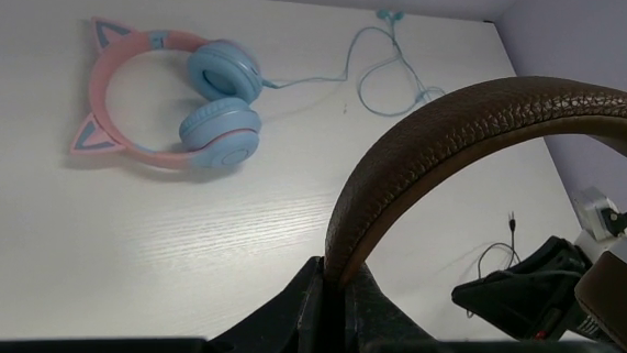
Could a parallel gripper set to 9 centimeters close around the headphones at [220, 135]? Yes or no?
no
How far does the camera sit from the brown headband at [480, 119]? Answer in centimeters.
10.5
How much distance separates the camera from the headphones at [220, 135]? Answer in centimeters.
45.3
